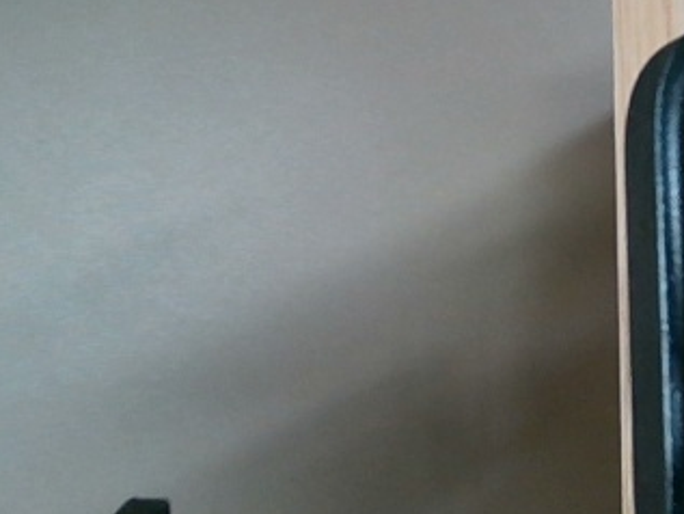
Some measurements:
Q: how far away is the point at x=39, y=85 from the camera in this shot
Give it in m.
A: 0.353 meters
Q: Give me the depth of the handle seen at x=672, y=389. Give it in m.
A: 0.108 meters
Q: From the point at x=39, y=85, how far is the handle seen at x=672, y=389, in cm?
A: 30.7 centimeters
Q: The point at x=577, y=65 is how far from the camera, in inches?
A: 14.7 inches
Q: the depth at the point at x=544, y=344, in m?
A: 0.371 meters
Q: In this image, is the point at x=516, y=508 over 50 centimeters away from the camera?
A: No
